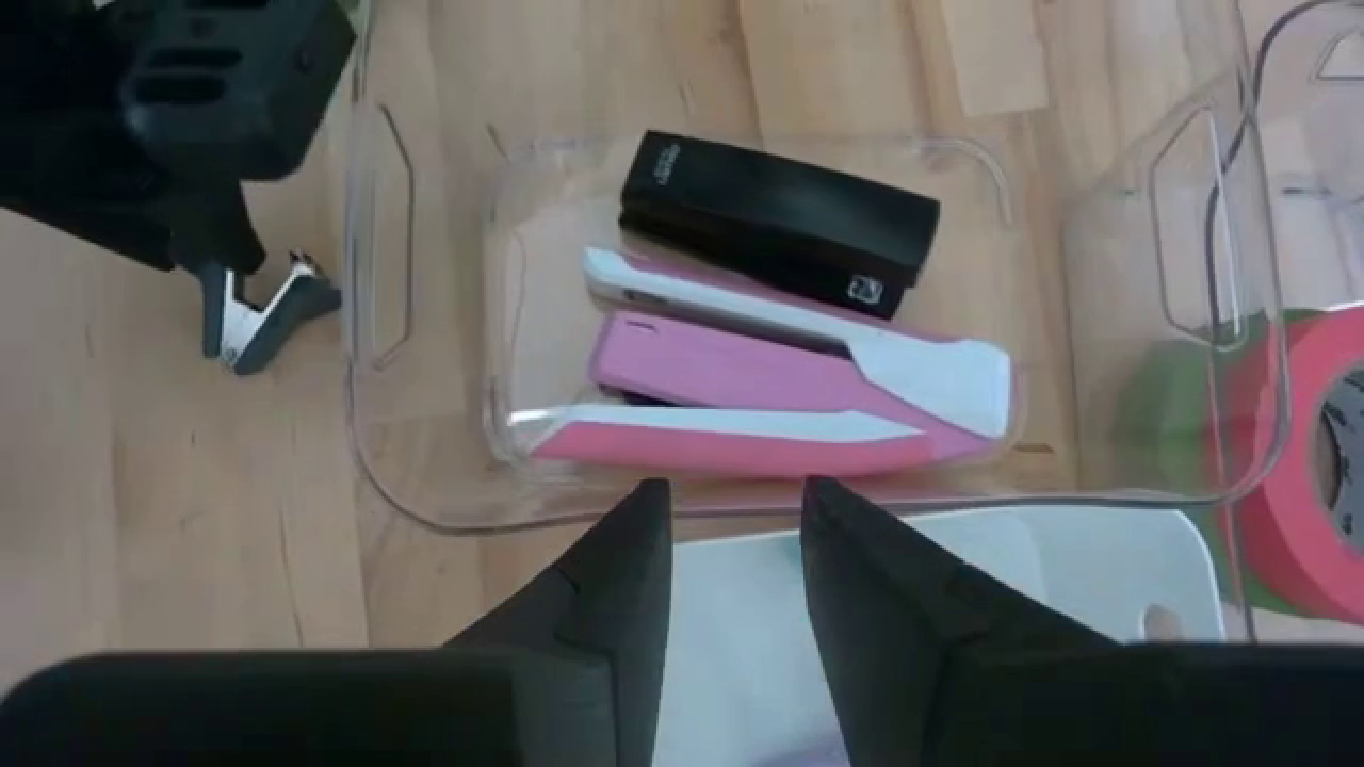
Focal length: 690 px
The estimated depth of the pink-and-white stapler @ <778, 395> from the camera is 10.0 inches.
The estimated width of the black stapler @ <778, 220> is 1.8 inches.
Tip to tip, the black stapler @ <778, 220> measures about 4.4 inches.
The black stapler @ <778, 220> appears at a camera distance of 9.7 inches.
